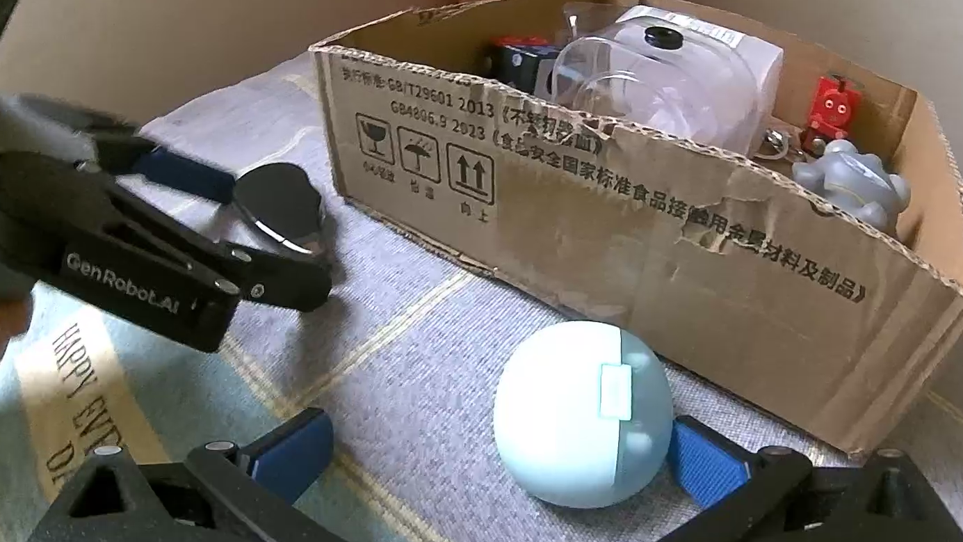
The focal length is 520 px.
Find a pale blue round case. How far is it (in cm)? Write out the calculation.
Position in the image: (578, 410)
Endpoints: (569, 508), (597, 322)
Size in pixels = √((597 - 569)² + (508 - 322)²) = 188 px
Actual size ≈ 4.5 cm
Distance from the camera = focal length × actual size / size in pixels = 520 × 4.5 / 188 = 12.4 cm
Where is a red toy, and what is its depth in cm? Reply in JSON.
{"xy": [831, 108], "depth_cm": 24.1}
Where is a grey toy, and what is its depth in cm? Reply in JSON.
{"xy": [849, 181], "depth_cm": 16.8}
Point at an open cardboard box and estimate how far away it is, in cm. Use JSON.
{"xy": [658, 229], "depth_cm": 14.3}
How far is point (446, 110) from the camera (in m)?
0.164
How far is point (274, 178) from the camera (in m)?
0.232
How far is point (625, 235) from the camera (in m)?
0.151
